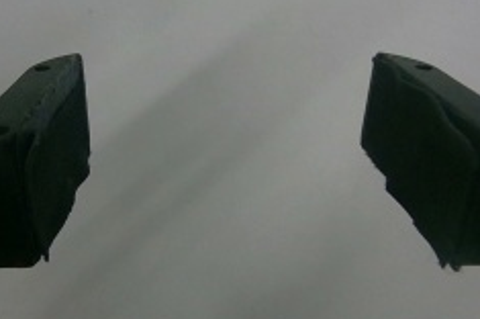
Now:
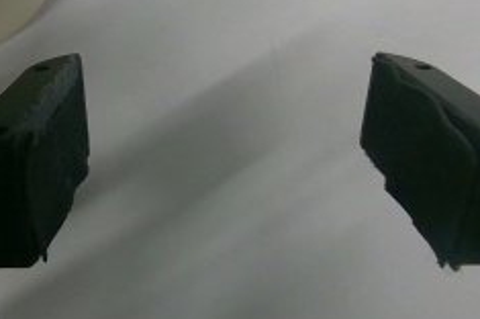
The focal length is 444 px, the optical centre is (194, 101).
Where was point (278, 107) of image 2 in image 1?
out of view
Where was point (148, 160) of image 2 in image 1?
out of view
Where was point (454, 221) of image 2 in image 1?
on the gripper
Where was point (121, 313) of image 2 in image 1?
out of view
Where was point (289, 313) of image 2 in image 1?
out of view
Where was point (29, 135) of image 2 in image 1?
on the gripper
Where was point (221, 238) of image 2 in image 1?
out of view
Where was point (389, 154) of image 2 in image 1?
on the gripper
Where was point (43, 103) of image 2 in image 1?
on the gripper
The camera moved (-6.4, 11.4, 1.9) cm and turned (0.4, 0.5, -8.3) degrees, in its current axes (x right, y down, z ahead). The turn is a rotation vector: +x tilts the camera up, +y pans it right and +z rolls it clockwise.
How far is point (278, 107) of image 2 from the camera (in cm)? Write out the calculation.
Same point in image 1: out of view, so can't triangulate
Estimated depth ≈ 13.1 cm
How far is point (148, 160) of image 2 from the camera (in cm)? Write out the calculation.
Same point in image 1: out of view, so can't triangulate
Estimated depth ≈ 12.7 cm
